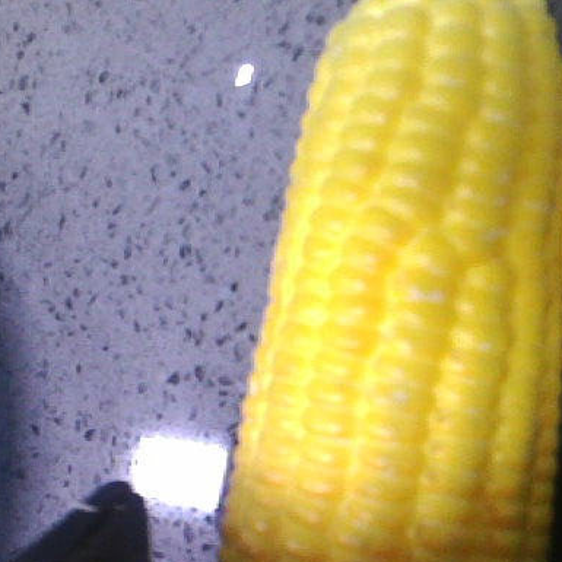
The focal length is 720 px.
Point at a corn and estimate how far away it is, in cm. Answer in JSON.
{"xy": [386, 517], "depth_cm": 9.0}
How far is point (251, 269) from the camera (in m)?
0.144
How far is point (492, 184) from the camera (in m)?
0.093
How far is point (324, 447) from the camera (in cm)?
9.3
